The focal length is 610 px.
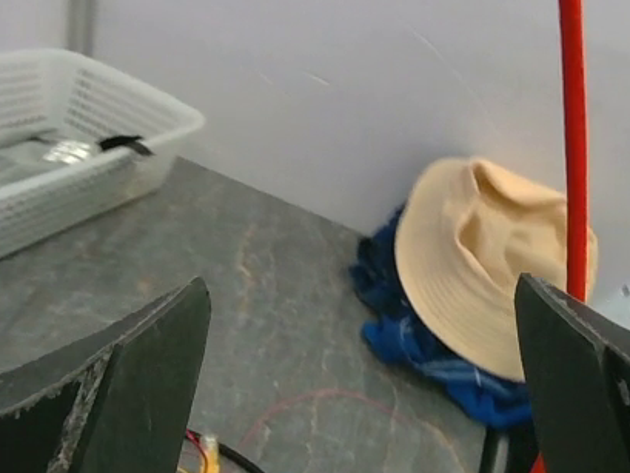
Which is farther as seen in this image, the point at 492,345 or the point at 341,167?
the point at 341,167

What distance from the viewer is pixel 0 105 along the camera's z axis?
0.776m

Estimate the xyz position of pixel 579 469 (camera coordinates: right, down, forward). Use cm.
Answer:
(4.6, 4.0, 10.2)

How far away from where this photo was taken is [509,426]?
1.848 ft

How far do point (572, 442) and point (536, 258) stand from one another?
0.526 meters

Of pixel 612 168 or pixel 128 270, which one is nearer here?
pixel 128 270

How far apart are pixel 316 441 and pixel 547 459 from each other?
41.8 centimetres

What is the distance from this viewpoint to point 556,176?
727 millimetres

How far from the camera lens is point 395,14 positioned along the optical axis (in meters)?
0.723

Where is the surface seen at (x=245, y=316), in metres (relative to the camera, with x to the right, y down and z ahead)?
(-0.069, 0.081, 0.626)

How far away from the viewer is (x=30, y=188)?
547 mm

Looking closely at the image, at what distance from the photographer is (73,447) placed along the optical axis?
3.34 inches

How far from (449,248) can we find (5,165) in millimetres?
438

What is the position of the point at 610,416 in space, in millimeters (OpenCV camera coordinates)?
(45, 27, 88)

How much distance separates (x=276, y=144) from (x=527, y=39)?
364 mm

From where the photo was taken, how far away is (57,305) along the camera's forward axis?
58.0 cm

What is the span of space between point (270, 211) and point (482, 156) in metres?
0.287

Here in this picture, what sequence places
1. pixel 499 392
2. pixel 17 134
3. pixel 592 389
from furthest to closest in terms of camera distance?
pixel 17 134 > pixel 499 392 > pixel 592 389

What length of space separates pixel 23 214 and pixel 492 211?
466 millimetres

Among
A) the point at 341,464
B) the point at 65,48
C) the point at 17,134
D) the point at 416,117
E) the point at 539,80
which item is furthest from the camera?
the point at 65,48

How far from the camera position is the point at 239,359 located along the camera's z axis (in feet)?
1.885

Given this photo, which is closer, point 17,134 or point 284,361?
point 284,361

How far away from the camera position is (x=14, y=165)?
1.942 feet
